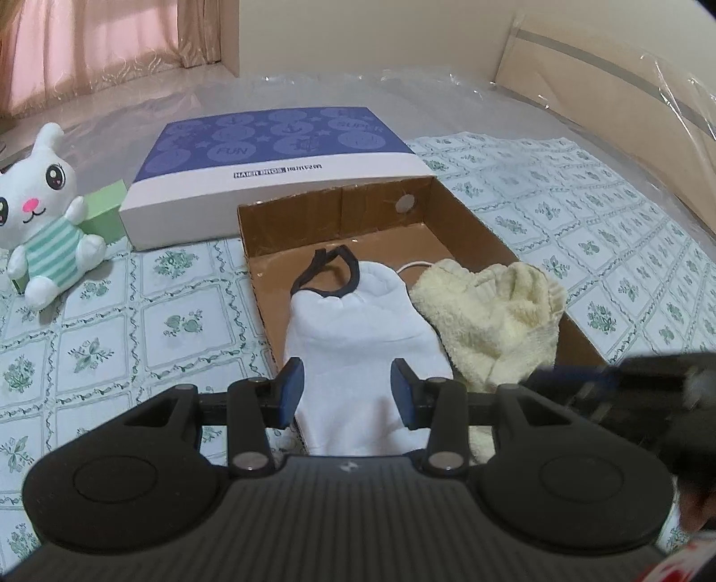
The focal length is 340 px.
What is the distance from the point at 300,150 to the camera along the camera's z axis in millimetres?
380

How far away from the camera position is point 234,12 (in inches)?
32.16

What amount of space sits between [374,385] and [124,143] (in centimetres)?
69.8

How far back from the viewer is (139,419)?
0.07 meters

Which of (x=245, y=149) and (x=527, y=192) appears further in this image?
(x=527, y=192)

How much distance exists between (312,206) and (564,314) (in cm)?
24.5

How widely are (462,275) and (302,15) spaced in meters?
1.12

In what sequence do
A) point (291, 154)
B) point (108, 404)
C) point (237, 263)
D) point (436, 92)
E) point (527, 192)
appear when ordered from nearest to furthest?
1. point (108, 404)
2. point (237, 263)
3. point (291, 154)
4. point (527, 192)
5. point (436, 92)

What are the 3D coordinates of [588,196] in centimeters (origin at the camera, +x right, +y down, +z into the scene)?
(47.4, -17.4, 52.3)

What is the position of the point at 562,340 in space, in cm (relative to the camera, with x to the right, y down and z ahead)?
(17.1, 4.5, 22.8)

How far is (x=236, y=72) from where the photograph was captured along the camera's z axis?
3.155 feet

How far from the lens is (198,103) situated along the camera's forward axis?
69.1cm

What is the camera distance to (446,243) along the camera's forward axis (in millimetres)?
355

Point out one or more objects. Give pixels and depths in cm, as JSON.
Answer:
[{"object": "white garment", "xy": [358, 349], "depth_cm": 22.5}]

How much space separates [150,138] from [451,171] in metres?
0.59

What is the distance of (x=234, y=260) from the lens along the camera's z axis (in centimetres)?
32.5

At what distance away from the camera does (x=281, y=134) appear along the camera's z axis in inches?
16.44

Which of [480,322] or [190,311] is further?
[190,311]
